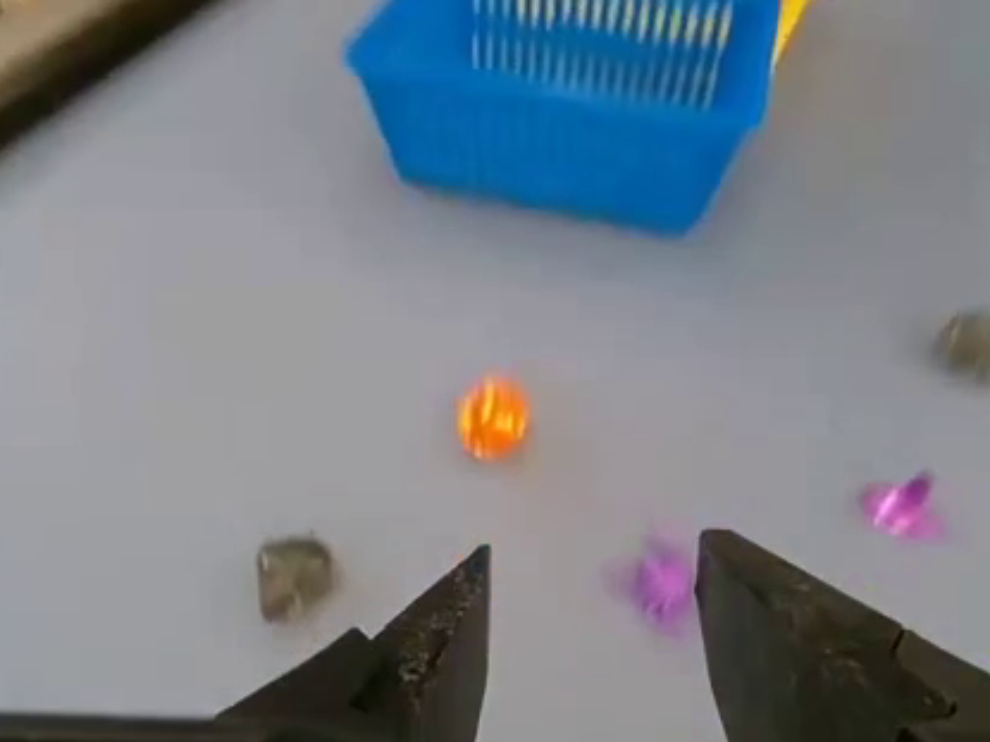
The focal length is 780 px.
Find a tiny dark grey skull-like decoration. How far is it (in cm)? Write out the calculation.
Position in the image: (974, 335)
Endpoints: (973, 311), (973, 378)
Size in the image = 378 - 311 = 67 px
Real size ≈ 2.3 cm
Depth = focal length × real size / size in the image = 780 × 2.3 / 67 = 26.8 cm
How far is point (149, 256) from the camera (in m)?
0.298
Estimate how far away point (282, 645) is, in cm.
20.8
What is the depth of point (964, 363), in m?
0.266
